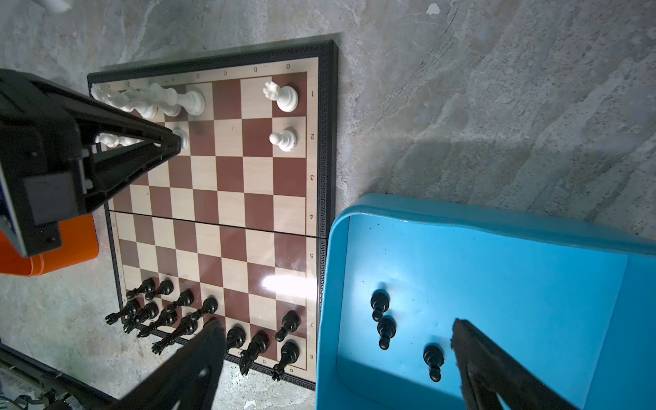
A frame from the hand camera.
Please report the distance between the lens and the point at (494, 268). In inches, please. 6.7
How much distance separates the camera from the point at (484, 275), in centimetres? 17.2
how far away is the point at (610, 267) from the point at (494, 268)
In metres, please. 0.064
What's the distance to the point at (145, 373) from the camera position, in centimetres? 33.1
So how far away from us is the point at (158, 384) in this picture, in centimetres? 6.2
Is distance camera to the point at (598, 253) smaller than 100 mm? no
